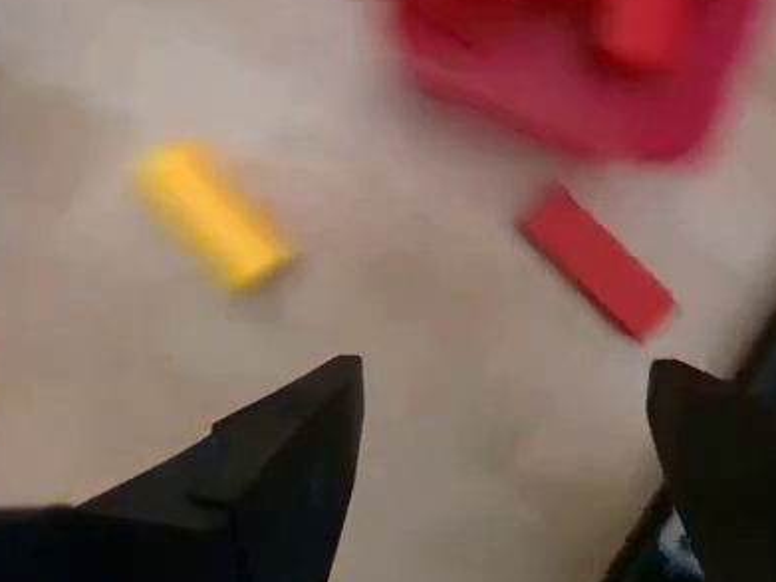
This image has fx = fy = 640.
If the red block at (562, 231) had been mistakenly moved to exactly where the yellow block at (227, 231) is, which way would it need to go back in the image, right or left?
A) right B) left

A

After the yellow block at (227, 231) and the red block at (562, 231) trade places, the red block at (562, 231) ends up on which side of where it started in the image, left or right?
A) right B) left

B

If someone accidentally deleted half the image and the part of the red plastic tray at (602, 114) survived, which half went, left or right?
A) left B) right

A

